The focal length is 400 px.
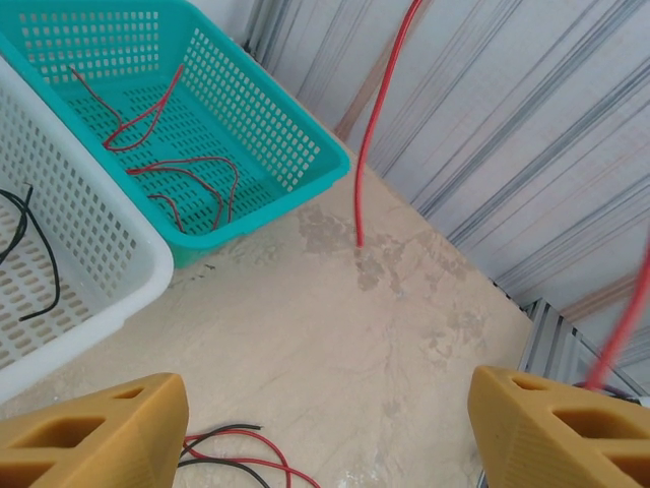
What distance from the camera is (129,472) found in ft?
0.228

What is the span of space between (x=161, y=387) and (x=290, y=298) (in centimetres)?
38.2

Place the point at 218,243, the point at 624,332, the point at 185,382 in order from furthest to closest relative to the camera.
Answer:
the point at 624,332
the point at 185,382
the point at 218,243

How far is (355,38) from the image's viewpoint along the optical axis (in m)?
0.678

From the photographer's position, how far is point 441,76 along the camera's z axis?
0.628 m

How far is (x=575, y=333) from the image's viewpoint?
67.1 cm

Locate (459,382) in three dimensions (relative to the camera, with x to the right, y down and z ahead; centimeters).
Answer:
(17.6, 17.9, 50.1)

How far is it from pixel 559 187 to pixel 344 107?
0.391m

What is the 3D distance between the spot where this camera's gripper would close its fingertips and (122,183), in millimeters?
295

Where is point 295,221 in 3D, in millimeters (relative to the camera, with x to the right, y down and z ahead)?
(-35, -28, 540)

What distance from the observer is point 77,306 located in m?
0.350

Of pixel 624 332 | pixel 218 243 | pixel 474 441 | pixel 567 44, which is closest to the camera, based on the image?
pixel 218 243

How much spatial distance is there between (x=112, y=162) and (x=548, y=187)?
0.598 m

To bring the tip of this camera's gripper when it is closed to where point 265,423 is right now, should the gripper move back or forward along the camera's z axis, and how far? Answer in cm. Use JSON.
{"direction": "forward", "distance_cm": 27.6}

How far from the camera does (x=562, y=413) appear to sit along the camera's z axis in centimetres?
6.9

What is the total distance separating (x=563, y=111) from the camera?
0.556 metres

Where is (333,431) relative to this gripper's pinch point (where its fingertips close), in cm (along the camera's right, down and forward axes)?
(1.2, 15.5, 29.9)

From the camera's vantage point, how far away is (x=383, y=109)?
2.319ft

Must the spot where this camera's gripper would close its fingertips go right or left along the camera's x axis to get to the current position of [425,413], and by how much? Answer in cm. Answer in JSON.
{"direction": "right", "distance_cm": 11.9}

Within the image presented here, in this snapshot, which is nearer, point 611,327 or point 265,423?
point 265,423

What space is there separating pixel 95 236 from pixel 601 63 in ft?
2.060

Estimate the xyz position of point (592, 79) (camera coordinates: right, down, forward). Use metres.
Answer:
(0.363, -0.216, 0.523)

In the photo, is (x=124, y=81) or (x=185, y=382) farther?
(x=124, y=81)

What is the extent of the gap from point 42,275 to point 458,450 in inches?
18.25

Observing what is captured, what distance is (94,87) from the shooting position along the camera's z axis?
50.9 centimetres

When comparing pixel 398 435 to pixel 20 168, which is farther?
pixel 398 435

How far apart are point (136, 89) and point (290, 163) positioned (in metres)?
0.241
